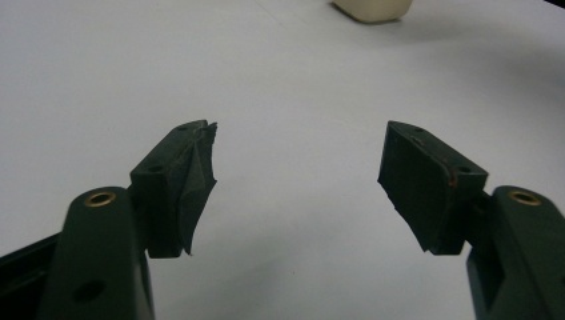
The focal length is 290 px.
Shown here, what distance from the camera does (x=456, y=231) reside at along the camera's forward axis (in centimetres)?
8.0

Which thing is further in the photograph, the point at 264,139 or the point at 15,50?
the point at 15,50

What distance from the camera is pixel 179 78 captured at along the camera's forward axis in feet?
0.720

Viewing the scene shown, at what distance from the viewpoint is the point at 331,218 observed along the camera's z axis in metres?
0.155

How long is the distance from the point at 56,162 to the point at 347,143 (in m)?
0.171

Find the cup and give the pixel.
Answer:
[373, 10]

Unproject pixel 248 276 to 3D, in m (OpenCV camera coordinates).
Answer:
(-0.015, 0.052, 0.129)

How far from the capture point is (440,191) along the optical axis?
79 mm

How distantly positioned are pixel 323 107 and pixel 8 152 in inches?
7.59

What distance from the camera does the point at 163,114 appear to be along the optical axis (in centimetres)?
19.1

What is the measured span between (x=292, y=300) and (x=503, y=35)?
0.439 meters

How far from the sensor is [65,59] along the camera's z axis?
216 millimetres

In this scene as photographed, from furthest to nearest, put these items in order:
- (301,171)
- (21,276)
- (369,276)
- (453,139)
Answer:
(453,139)
(301,171)
(369,276)
(21,276)

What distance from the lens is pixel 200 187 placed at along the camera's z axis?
0.318ft

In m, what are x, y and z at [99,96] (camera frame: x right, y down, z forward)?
(-0.124, -0.043, 0.194)

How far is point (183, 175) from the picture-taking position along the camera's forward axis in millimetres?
84

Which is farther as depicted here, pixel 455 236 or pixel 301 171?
pixel 301 171

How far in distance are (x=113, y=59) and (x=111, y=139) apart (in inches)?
3.58
